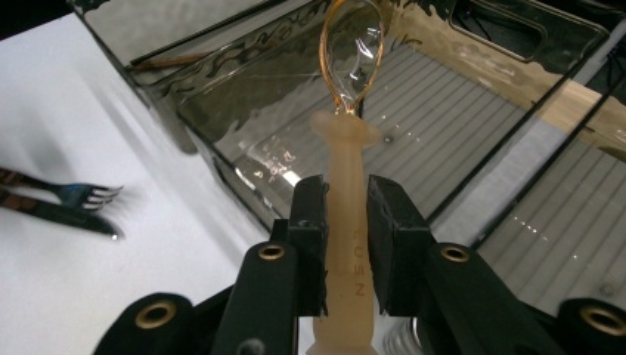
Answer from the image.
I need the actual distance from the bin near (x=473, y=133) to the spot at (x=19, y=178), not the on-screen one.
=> 37.6 centimeters
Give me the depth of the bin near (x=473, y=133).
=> 27.0 centimeters
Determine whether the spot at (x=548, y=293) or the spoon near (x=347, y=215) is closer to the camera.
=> the spoon near (x=347, y=215)
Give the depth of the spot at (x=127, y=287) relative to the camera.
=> 21.5 centimeters
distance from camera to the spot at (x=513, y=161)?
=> 25.3 centimeters
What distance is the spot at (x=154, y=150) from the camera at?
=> 27.7 centimeters
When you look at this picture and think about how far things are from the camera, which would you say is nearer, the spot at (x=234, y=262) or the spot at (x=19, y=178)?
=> the spot at (x=234, y=262)
